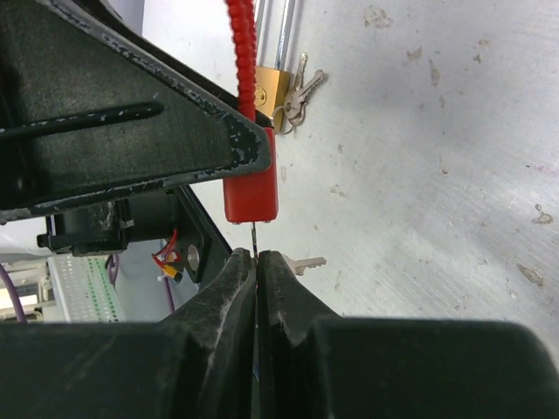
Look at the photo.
viewer distance to the spot at x=7, y=127: 0.10 metres
the spot at x=38, y=86 depth from viewpoint: 0.11 metres
distance the spot at x=262, y=138 to the spot at x=110, y=206: 0.34 metres
the spot at x=486, y=138 depth value: 0.16 metres
true distance the spot at x=7, y=127 to the spot at x=486, y=138: 0.17 metres
real distance the spot at x=38, y=86 to the spot at x=417, y=276: 0.18 metres
the spot at x=262, y=138 distance from lens: 0.12 metres
camera depth of the spot at x=110, y=206: 0.41 metres
